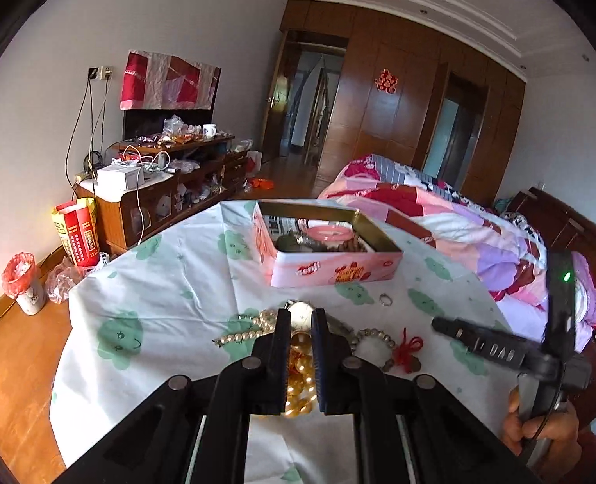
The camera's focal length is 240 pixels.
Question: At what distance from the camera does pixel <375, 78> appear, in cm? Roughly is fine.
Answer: 243 cm

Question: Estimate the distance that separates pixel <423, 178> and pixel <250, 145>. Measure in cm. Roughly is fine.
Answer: 144 cm

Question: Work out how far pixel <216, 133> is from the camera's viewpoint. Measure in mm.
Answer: 1626 mm

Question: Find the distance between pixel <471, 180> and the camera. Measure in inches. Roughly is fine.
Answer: 97 in

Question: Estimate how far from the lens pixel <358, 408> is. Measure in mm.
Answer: 59 mm

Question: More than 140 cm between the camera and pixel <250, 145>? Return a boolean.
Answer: True

